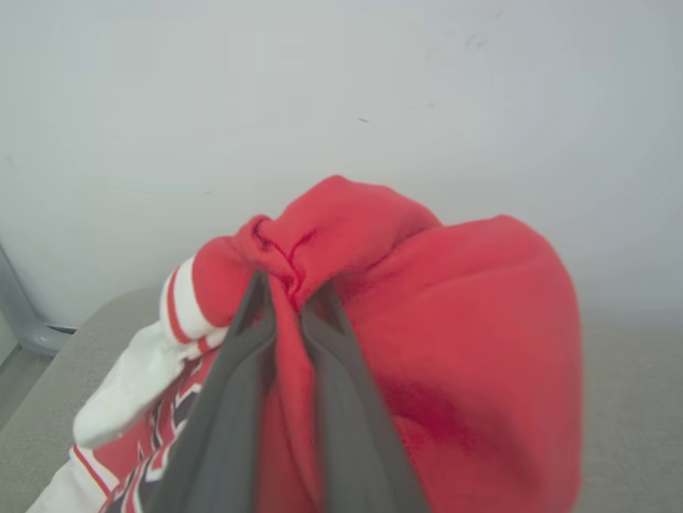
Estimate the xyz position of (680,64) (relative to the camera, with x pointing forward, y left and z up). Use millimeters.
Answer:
(416, -352, 198)

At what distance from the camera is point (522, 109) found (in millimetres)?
455

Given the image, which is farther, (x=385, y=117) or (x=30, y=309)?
(x=30, y=309)

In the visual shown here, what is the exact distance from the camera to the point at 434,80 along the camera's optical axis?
0.442 metres

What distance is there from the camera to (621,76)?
427 mm

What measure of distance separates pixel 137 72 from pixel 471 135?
0.415 m

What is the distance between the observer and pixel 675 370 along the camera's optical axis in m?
0.404

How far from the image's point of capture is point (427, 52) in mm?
426

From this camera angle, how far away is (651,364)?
407 millimetres

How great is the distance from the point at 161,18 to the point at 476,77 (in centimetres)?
36.1

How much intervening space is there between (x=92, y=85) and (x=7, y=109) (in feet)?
0.500

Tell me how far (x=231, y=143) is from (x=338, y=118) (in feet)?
0.476

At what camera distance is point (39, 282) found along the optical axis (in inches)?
27.48

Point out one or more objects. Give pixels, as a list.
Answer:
- red cloth (434,371)

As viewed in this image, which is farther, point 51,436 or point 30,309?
point 30,309

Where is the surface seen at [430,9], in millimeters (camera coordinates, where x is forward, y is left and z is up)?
(401, -91, 254)

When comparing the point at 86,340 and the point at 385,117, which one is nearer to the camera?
the point at 86,340

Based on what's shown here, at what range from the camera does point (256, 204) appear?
1.819 feet
